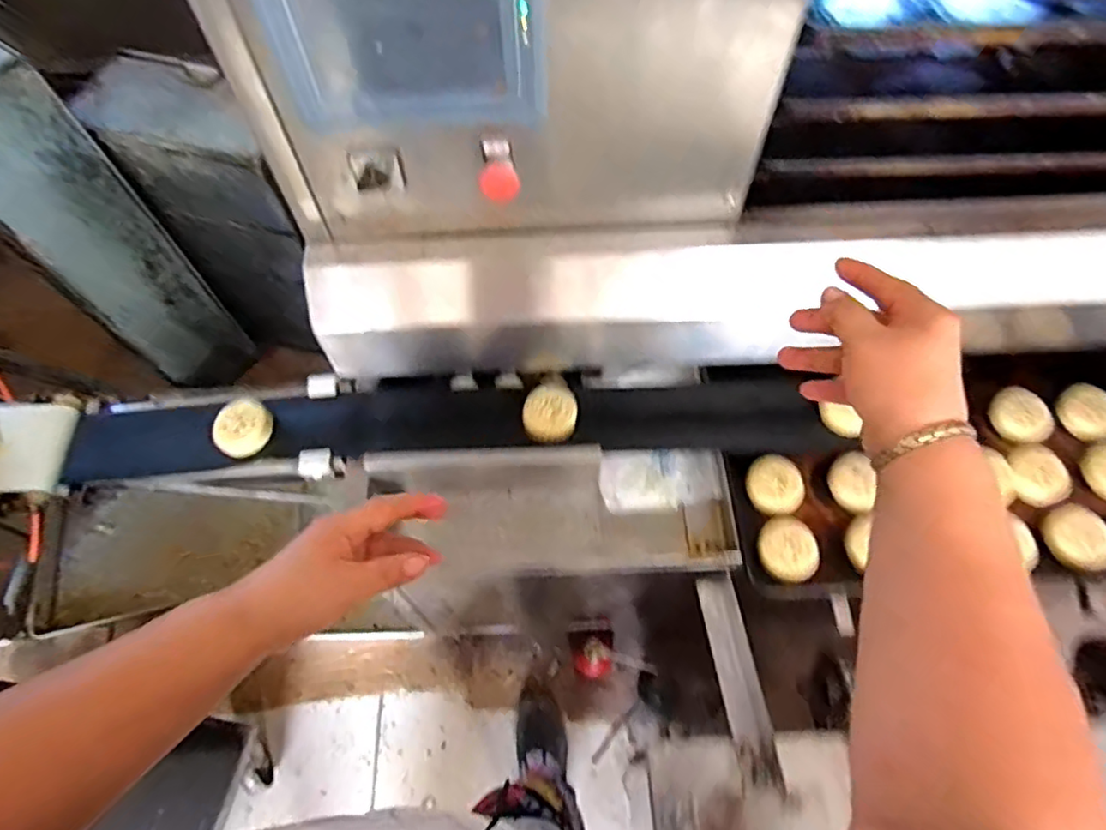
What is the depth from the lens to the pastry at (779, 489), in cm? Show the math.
Edge pixels: (774, 454), (774, 516)
True size across the line of sight ≈ 8.4 cm
Apparent size = 516 - 454 = 62 px
Focal length ≈ 630 px
Distance from the camera = focal length × true size / apparent size = 630 × 8.4 / 62 = 85.4 cm
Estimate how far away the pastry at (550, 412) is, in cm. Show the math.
Edge pixels: (549, 382), (549, 443)
True size across the line of sight ≈ 8.2 cm
Apparent size = 443 - 382 = 61 px
Distance from the camera = focal length × true size / apparent size = 630 × 8.2 / 61 = 84.7 cm
